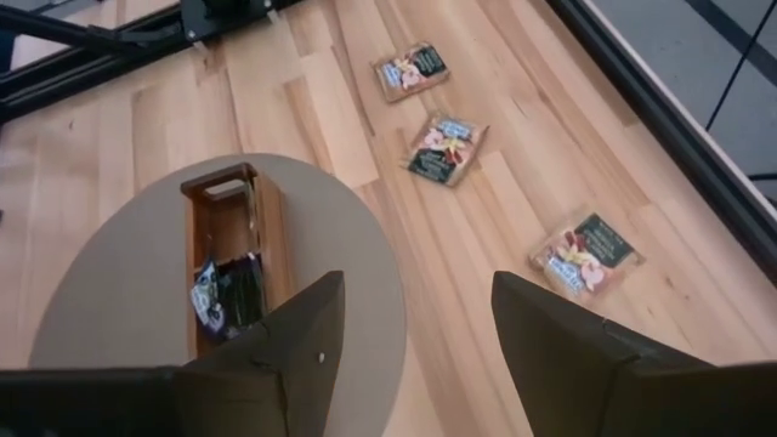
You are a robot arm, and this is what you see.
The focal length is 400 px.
1. How far should I advance the hand so its fingertips are level with the tea packet @ column 410, row 71?
38.1cm.
2. what's the forward distance to the black frame rail @ column 741, row 210 from the fingertips along the gripper's axis
19.8cm.
3. Horizontal alignment with the black frame rail @ column 741, row 210 requires moving which way, left or right?
Right.
4. I'm the arm. In my wrist camera, how far is the tea packet @ column 410, row 71 above or below where I'm pointing?
Up 5.9cm.
